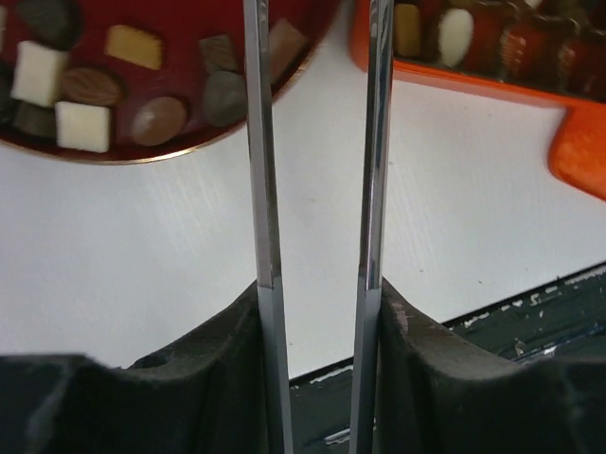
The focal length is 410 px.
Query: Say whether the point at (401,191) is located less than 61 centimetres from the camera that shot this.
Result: Yes.
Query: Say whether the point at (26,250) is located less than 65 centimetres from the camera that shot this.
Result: Yes.
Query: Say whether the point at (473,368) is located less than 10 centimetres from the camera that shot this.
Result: Yes.
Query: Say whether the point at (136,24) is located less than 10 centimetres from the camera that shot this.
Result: No.
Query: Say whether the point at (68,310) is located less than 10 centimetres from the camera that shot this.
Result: No.
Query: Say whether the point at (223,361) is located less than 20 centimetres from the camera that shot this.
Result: Yes.
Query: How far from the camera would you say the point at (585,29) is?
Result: 25.7 centimetres.
